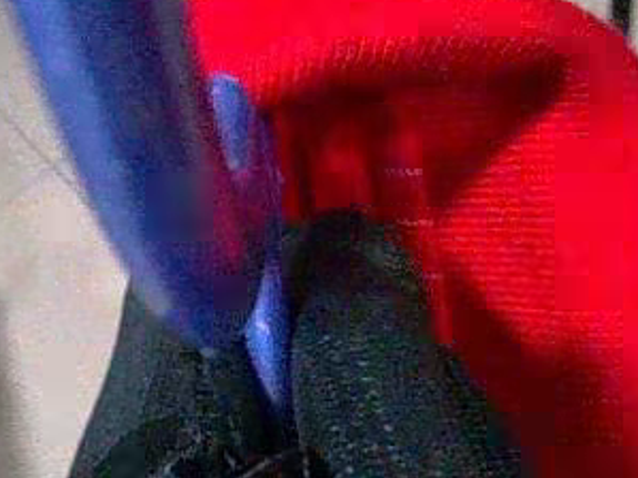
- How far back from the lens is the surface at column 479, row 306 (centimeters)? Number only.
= 11.7
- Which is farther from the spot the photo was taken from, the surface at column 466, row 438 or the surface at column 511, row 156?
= surface at column 511, row 156
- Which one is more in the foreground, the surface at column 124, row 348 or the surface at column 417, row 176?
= surface at column 124, row 348
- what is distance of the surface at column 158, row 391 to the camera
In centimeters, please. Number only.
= 6.7
